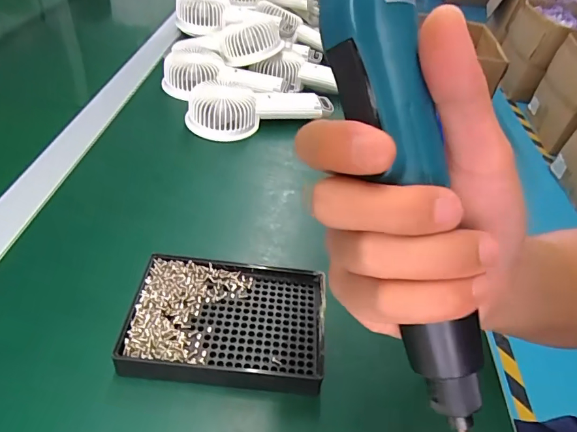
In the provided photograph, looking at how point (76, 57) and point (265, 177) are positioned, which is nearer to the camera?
point (265, 177)

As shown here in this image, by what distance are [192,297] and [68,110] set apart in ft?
4.525

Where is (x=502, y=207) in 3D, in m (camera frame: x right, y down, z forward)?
(0.087, -0.003, 0.163)

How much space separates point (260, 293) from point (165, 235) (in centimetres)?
11.6

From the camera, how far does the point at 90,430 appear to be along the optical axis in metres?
0.245

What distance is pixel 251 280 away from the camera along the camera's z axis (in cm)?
32.0

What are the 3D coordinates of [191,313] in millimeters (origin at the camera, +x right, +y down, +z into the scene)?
(-71, 71, 292)

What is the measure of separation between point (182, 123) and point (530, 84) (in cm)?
221.4

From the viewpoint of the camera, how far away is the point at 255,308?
0.991 feet

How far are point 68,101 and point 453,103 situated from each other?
1505 mm

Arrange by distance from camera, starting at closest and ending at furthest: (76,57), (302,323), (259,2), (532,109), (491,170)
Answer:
1. (491,170)
2. (302,323)
3. (259,2)
4. (76,57)
5. (532,109)

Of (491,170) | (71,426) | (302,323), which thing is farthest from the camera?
(302,323)

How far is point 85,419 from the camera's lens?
24.9 centimetres

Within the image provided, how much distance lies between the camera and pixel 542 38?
1.882 m

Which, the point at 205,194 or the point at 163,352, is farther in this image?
the point at 205,194

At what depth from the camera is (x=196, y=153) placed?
1.500 ft

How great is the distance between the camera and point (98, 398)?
25.8 cm

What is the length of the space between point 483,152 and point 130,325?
0.789 feet

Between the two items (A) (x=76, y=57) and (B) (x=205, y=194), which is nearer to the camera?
(B) (x=205, y=194)

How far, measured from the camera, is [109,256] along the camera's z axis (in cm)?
34.5

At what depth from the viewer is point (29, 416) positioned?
0.246 metres

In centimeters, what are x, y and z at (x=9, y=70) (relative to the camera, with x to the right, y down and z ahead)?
(-86.2, -45.1, 124.2)

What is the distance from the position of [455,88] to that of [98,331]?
28.2 centimetres
